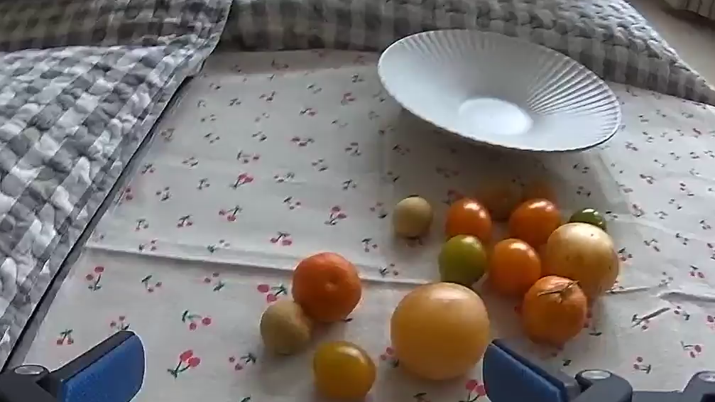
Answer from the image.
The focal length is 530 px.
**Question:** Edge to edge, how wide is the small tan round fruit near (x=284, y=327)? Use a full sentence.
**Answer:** The small tan round fruit near (x=284, y=327) is roughly 0.026 m across.

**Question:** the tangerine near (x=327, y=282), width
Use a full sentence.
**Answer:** The true width of the tangerine near (x=327, y=282) is 0.039 m.

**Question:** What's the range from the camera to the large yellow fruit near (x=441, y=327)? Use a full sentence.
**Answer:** The range from the camera to the large yellow fruit near (x=441, y=327) is 0.245 m.

